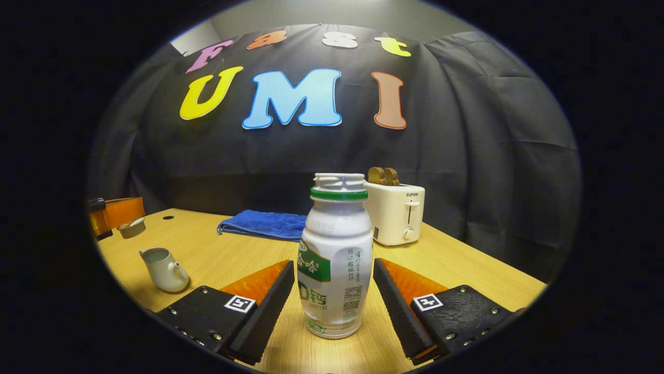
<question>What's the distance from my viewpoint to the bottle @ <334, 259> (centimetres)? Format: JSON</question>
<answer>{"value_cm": 9.0}</answer>
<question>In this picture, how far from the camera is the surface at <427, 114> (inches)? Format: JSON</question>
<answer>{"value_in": 21.8}</answer>
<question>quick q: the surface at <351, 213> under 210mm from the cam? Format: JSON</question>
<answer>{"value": true}</answer>
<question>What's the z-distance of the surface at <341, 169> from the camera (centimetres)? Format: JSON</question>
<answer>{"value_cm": 56.9}</answer>
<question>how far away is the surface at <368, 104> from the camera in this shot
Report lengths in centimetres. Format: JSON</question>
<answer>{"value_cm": 53.3}</answer>
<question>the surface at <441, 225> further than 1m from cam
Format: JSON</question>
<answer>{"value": false}</answer>
